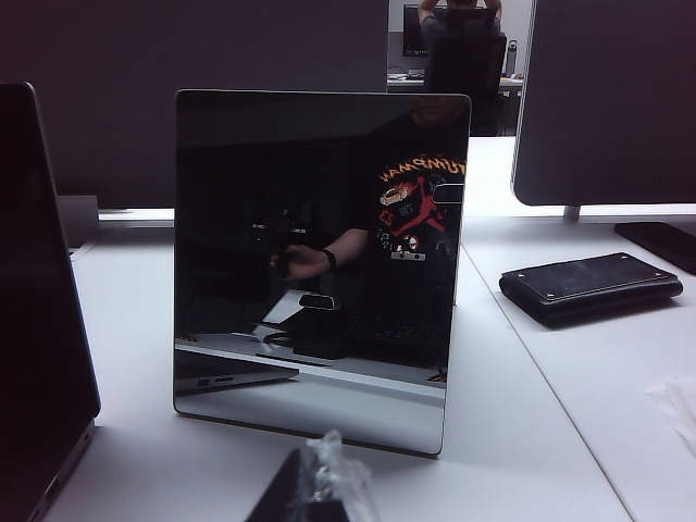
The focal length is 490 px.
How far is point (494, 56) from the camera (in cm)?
309.3
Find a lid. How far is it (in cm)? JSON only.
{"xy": [38, 273], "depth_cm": 29.2}
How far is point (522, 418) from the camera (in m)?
0.357
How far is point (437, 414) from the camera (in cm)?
31.7
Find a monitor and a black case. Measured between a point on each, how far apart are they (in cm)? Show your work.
Monitor: pixel (604, 98), depth ≈ 69.6 cm
Black case: pixel (589, 285), depth ≈ 50.0 cm
Offset across the image ≈ 27.6 cm
Depth offset = 69.6 - 50.0 = 19.6 cm
Total distance = sqrt(offset across the image^2 + depth offset^2) = sqrt(27.6^2 + 19.6^2) = 33.9 cm
